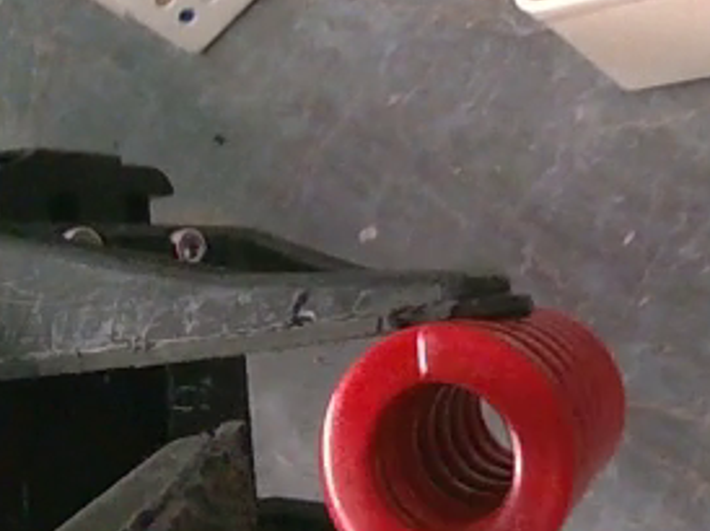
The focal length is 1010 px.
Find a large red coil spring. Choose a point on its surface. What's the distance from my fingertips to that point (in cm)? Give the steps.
Where the fingertips would meet: pixel (492, 477), depth ~ 9.6 cm
Large red coil spring: pixel (446, 508), depth ~ 11.3 cm
Forward = object depth - fingertip depth = 11.3 - 9.6 = 1.7 cm
Right of the fingertips ~ -0.5 cm
Down from the fingertips ~ 1.0 cm
Straight-line distance = sqrt(forward**2 + right**2 + down**2) = sqrt(1.7**2 + (-0.5)**2 + 1.0**2) = 2.0 cm
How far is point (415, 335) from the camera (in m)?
0.111
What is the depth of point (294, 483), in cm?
35.4
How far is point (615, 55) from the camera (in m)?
0.330
